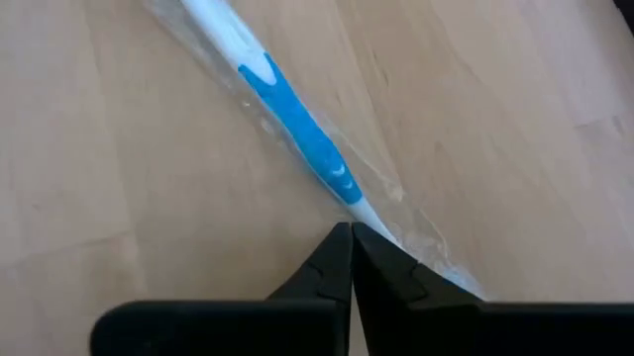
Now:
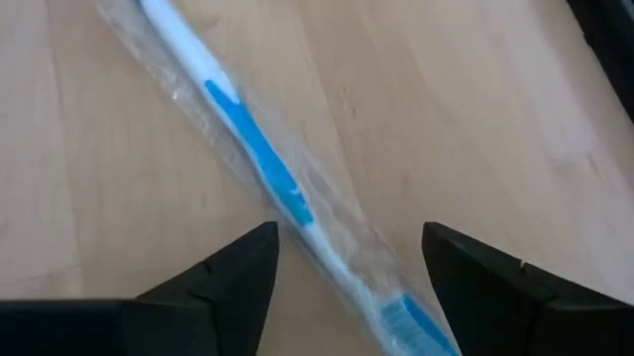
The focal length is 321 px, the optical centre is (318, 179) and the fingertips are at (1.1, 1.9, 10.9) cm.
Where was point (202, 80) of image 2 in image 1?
[237, 64]
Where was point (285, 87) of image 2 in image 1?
[318, 60]
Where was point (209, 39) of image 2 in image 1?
[242, 9]
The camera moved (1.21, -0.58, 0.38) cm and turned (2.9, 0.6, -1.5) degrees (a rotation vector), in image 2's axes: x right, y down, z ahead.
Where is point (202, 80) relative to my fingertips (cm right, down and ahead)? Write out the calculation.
In image 1: (237, 64)
Lens distortion: small
Corrected for the turn = (237, 64) rotated by (-2.9, -0.6, 1.5) degrees = (238, 80)
Shift in x = 238 − 202 = 36 px
Pixels from centre = 238 − 318 = -80 px
Depth = (focal length × move right − pixels from centre × move ahead) ÷ shift = (321 × 1.21 − (-80) × 0.38) ÷ 36 = (388.41 − (-30.4)) ÷ 36 = 418.81 ÷ 36 = 11.6 cm
Right of the camera = (x − centre x) × depth ÷ focal length = (202 − 318) × 11.6 ÷ 321 = -4.2 cm
Down from the camera = (y − centre y) × depth ÷ focal length = (80 − 179) × 11.6 ÷ 321 = -3.6 cm
Offset = (right, down, depth) − fingertips = (-4.2, -3.6, 11.6) − (1.1, 1.9, 10.9) = (-5.3, -5.5, 0.7) cm
Would closing now pinch that exact spot? no
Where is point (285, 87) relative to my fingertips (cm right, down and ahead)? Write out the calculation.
In image 1: (318, 60)
Lens distortion: small
Corrected for the turn = (318, 60) rotated by (-2.9, -0.6, 1.5) degrees = (318, 78)
Shift in x = 318 − 285 = 33 px
Pixels from centre = 318 − 318 = 0 px
Depth = (focal length × move right − pixels from centre × move ahead) ÷ shift = (321 × 1.21 − 0 × 0.38) ÷ 33 = (388.41 − 0) ÷ 33 = 388.41 ÷ 33 = 11.8 cm
Right of the camera = (x − centre x) × depth ÷ focal length = (285 − 318) × 11.8 ÷ 321 = -1.2 cm
Down from the camera = (y − centre y) × depth ÷ focal length = (87 − 179) × 11.8 ÷ 321 = -3.4 cm
Offset = (right, down, depth) − fingertips = (-1.2, -3.4, 11.8) − (1.1, 1.9, 10.9) = (-2.3, -5.3, 0.9) cm
Would closing now pinch that exact spot? no
